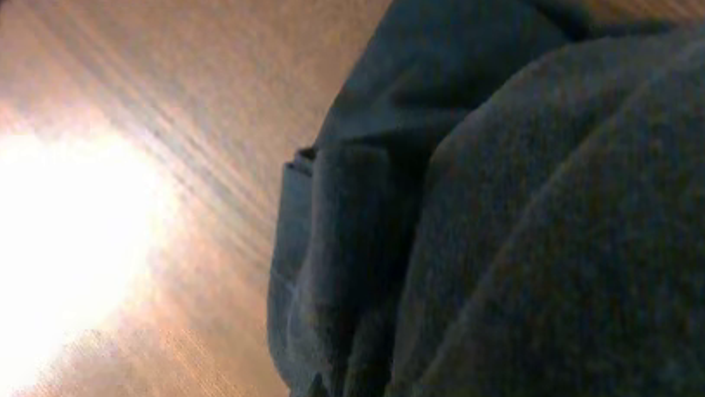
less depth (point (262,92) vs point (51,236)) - point (262,92)
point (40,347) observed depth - 0.353 m
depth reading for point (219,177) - 0.303 m
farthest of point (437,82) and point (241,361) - point (241,361)
